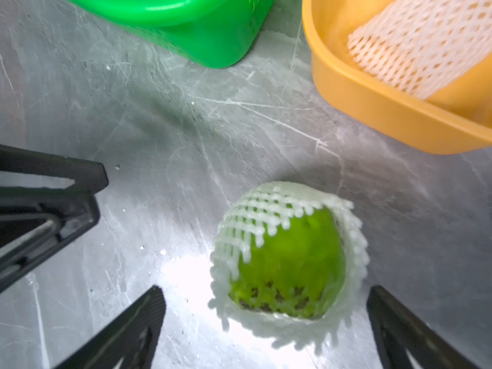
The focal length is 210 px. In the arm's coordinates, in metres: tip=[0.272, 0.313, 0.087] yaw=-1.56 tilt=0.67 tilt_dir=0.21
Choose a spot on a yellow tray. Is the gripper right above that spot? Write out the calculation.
Yellow tray: at (489, 109)
Spot straight below the gripper: (275, 265)
Offset right in the picture ≈ 0.164 m
Offset up in the picture ≈ 0.110 m
Picture right, in the arm's axes = (cos(yaw), sin(yaw)) = (cos(-1.56), sin(-1.56)) = (0.011, -1.000)
Picture up, in the arm's axes = (-sin(yaw), cos(yaw)) = (1.000, 0.011)
Move = offset right · picture right + offset up · picture up = 0.164 · (0.011, -1.000) + 0.110 · (1.000, 0.011) = (0.112, -0.163) m
Goal = tip + move = (0.272, 0.313) + (0.112, -0.163) = (0.384, 0.150) m
Length of the move = √(0.112² + (-0.163)²) = 0.198 m
Lined up (within 0.02 m)? 0.198 ≥ 0.02, so no
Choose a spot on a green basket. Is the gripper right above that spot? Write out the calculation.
Green basket: at (206, 29)
Spot straight below the gripper: (275, 265)
Offset right in the picture ≈ -0.037 m
Offset up in the picture ≈ 0.146 m
Picture right, in the arm's axes = (cos(yaw), sin(yaw)) = (cos(-1.56), sin(-1.56)) = (0.011, -1.000)
Picture up, in the arm's axes = (-sin(yaw), cos(yaw)) = (1.000, 0.011)
Move = offset right · picture right + offset up · picture up = -0.037 · (0.011, -1.000) + 0.146 · (1.000, 0.011) = (0.146, 0.039) m
Goal = tip + move = (0.272, 0.313) + (0.146, 0.039) = (0.418, 0.352) m
Length of the move = √(0.146² + 0.039²) = 0.151 m
Lined up (within 0.02 m)? 0.151 ≥ 0.02, so no
